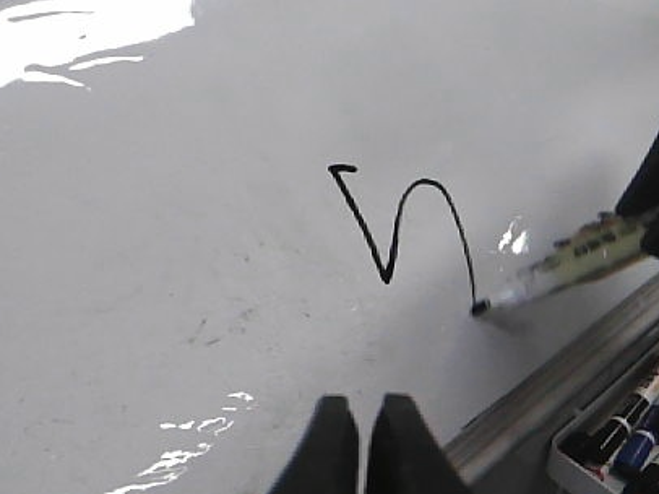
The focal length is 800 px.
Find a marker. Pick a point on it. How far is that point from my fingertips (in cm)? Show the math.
Where the fingertips would meet: at (361, 453), depth ≈ 11.6 cm
Marker: at (607, 246), depth ≈ 33.5 cm
Ahead = object depth − fingertip depth = 33.5 − 11.6 = 21.9 cm
Right of the fingertips ≈ 10.2 cm
Down from the fingertips ≈ -2.5 cm
Straight-line distance = √(ahead² + right² + down²) = √(21.9² + 10.2² + (-2.5)²) = 24.3 cm
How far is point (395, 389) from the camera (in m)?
0.326
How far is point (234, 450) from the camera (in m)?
0.284
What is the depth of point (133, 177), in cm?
29.6
